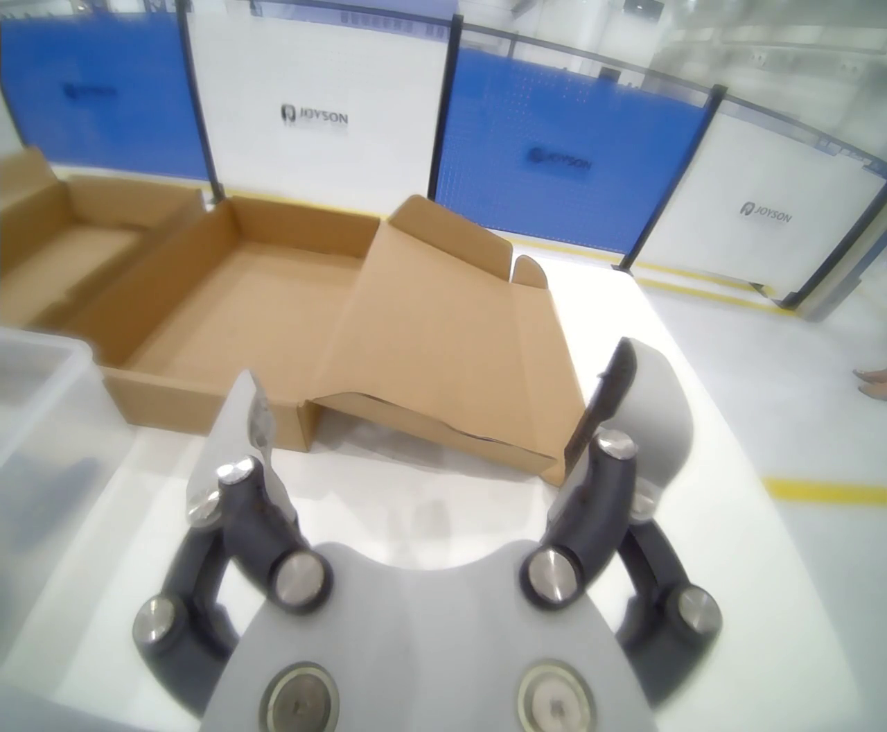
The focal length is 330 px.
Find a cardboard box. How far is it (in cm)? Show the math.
Position in the image: (407, 324)
Opposite edges: (107, 289), (568, 351)
Size in the image = √((568 - 107)² + (351 - 289)²) = 465 px
Physical size ≈ 49.2 cm
Depth = focal length · physical size / size in the image = 330 · 49.2 / 465 = 34.9 cm
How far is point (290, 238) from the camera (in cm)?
48.6
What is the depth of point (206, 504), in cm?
7.4
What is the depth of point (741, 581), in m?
0.254
